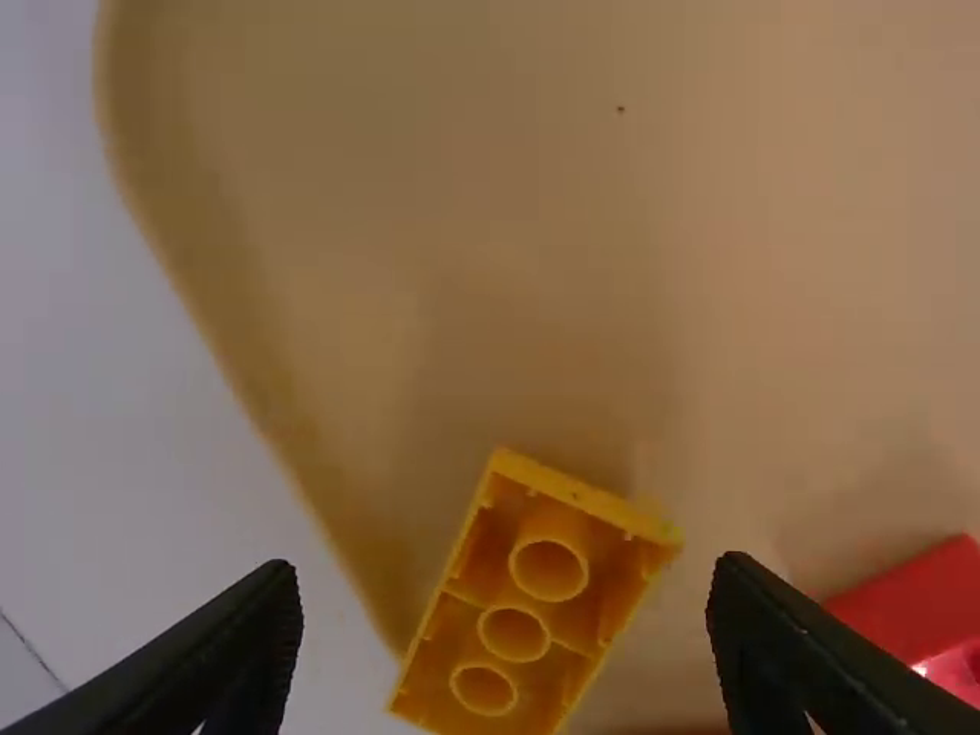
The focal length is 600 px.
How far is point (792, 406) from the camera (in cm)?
10.4
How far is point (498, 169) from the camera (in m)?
0.101
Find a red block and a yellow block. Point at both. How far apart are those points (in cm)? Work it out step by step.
Red block: at (925, 613), depth ≈ 10.0 cm
Yellow block: at (515, 605), depth ≈ 10.3 cm
Difference in the image plane ≈ 6.9 cm
Depth difference = 10.3 - 10.0 = 0.3 cm
Total distance = sqrt(difference in the image plane^2 + depth difference^2) = sqrt(6.9^2 + 0.3^2) = 6.9 cm
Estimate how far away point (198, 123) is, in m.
0.109
